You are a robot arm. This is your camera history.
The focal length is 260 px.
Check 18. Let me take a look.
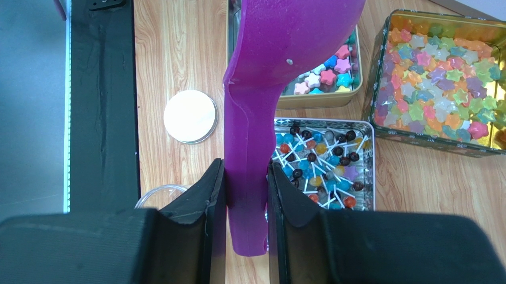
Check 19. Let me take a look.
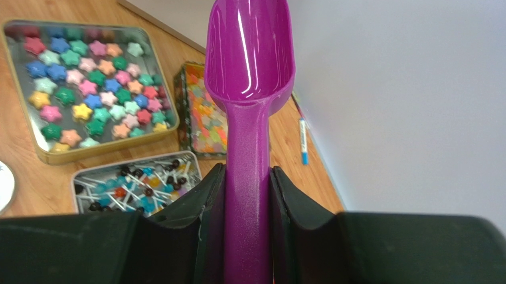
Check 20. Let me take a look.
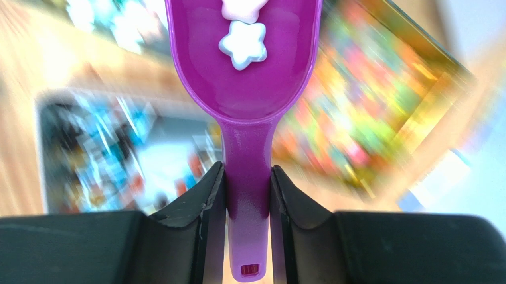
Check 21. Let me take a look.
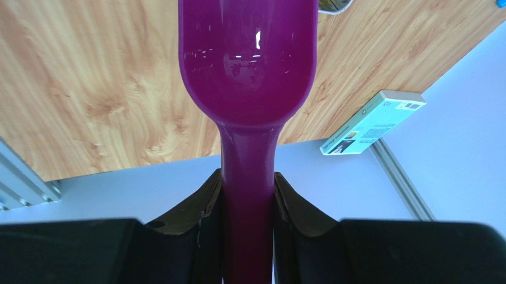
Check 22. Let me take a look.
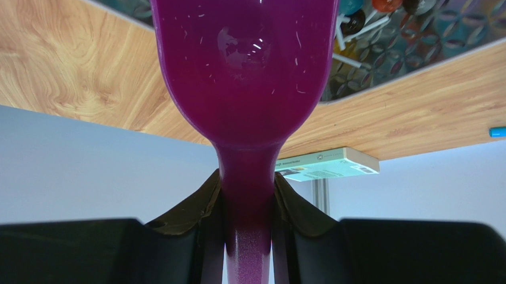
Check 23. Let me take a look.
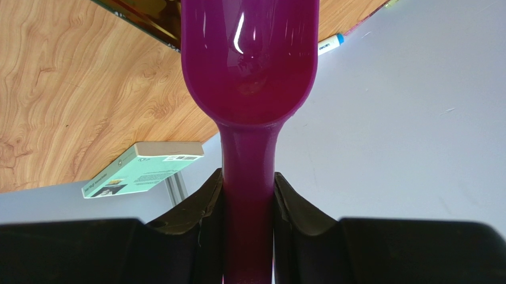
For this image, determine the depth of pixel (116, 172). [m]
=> 0.397 m
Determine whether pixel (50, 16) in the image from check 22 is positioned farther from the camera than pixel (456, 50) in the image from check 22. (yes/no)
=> yes
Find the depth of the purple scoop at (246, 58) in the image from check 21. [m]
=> 0.091 m
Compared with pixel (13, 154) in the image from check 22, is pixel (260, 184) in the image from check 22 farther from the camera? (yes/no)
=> no
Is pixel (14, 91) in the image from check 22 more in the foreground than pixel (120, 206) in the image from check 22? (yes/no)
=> yes
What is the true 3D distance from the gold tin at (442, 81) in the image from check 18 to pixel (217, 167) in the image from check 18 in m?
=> 0.391 m
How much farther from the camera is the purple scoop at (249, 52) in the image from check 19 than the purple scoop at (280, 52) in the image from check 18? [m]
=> 0.077 m
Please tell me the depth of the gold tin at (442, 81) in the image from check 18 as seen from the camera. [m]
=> 0.367 m
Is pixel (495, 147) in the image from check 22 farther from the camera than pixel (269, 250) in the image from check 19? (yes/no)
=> yes
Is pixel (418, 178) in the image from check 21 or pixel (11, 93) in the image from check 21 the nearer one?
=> pixel (11, 93) in the image from check 21
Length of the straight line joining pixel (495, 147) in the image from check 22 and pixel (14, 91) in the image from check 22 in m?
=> 0.657 m
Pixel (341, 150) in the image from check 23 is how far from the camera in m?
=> 0.345 m
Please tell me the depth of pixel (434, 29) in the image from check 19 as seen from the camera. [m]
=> 0.471 m
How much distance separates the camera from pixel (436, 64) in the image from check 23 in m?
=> 0.271 m
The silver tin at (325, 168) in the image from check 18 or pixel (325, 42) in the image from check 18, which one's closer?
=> pixel (325, 42) in the image from check 18
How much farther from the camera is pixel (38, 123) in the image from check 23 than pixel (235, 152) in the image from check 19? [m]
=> 0.118 m
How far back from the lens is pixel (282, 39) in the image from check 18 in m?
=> 0.075 m
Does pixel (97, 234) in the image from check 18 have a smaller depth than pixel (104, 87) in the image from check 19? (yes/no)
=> yes
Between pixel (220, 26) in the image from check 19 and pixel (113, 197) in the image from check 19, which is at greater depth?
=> pixel (113, 197) in the image from check 19
